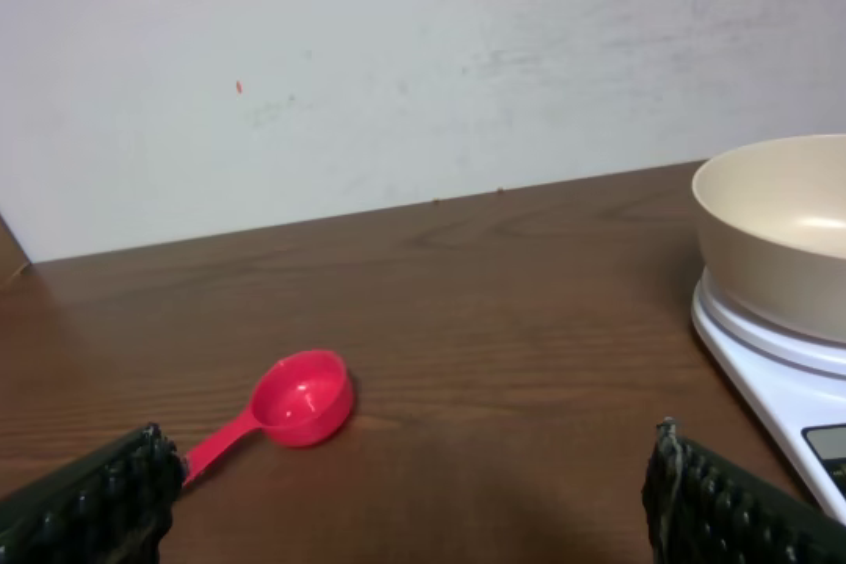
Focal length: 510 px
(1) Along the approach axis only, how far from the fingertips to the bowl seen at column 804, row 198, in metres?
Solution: Approx. 0.264 m.
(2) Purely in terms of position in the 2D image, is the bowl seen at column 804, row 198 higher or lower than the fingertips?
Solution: The bowl seen at column 804, row 198 is higher in the 2D image.
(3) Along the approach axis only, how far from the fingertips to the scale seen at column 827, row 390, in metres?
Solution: Approx. 0.138 m.
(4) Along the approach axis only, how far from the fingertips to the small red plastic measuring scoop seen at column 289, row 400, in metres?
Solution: Approx. 0.199 m.
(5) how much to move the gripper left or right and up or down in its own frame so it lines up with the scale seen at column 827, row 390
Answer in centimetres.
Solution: To center the scale seen at column 827, row 390 on the tool axis, the gripper moves 21.2 cm to the right and 9.2 cm down.
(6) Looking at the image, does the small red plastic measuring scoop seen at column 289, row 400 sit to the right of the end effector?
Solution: no
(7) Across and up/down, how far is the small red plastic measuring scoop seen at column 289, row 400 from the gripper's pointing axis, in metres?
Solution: You'd move 0.084 m to the left and 0.147 m down.
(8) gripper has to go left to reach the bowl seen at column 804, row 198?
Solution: no
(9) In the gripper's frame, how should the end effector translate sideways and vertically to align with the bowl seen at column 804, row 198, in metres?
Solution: To center the bowl seen at column 804, row 198 on the tool axis, the gripper moves 0.264 m to the right and 0.027 m down.
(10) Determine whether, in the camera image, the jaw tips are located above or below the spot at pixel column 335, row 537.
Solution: The jaw tips appear above the spot at pixel column 335, row 537 in the camera image.
